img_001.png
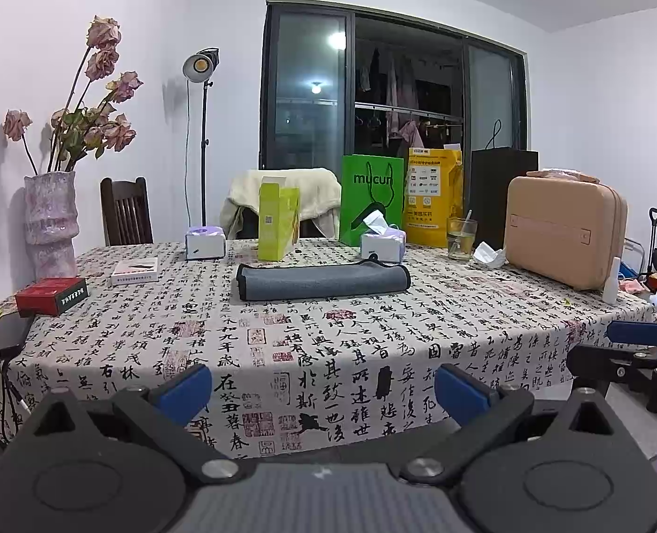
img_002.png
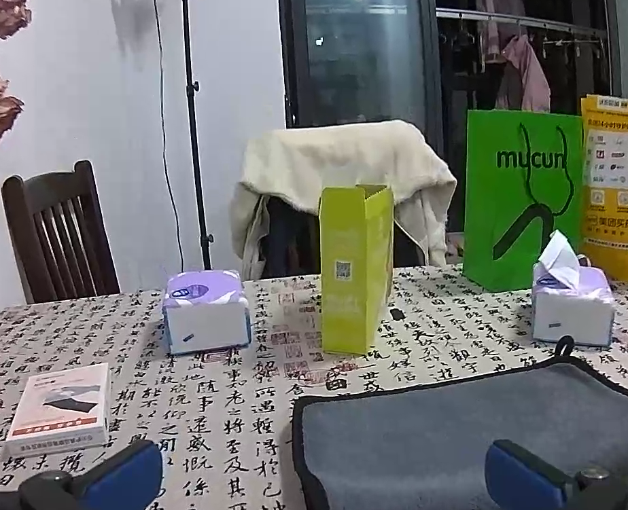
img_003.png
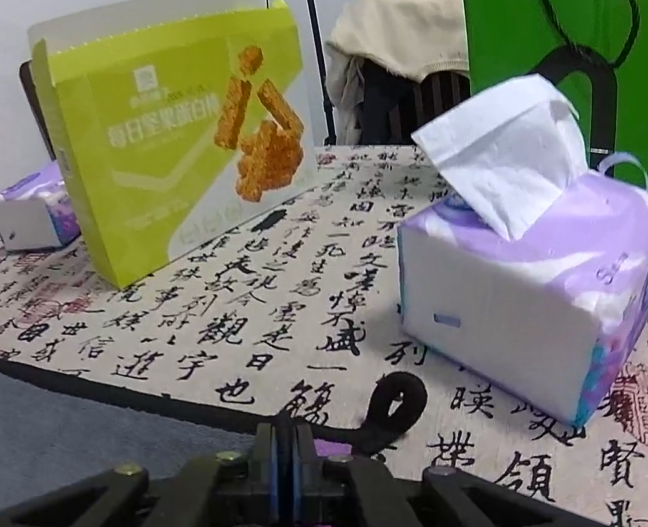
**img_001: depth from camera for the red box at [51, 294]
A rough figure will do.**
43 cm

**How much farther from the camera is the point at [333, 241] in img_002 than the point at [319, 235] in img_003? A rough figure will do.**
19 cm

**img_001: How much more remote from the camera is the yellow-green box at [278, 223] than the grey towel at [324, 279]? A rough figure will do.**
22 cm

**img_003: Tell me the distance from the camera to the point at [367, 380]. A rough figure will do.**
20 cm

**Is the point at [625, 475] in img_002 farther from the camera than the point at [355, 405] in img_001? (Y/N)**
N

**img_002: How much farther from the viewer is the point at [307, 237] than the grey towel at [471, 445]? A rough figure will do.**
122 cm

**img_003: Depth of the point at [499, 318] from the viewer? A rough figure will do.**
17 cm

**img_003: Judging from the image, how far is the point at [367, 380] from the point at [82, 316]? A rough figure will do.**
20 cm

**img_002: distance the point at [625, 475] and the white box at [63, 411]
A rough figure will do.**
49 cm

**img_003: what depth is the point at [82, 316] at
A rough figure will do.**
28 cm

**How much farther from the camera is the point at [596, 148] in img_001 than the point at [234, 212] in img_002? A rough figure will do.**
90 cm

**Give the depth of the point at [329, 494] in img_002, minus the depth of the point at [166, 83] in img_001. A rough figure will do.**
-149 cm

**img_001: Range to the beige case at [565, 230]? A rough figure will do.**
64 cm

